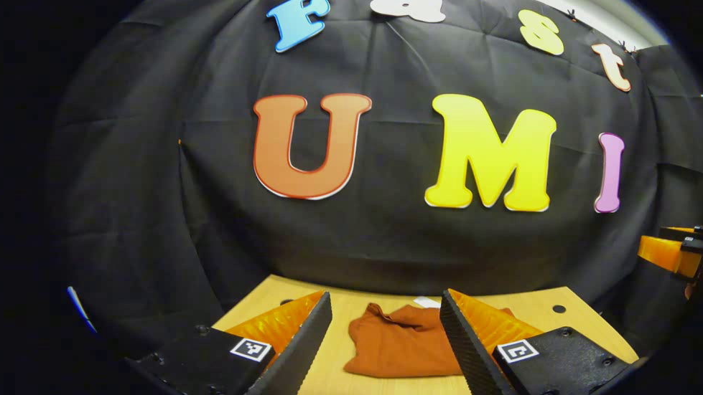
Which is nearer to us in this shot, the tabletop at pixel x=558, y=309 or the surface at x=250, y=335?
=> The surface at x=250, y=335
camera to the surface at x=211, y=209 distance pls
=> 0.64 meters
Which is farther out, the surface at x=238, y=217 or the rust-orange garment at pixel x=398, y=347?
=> The surface at x=238, y=217
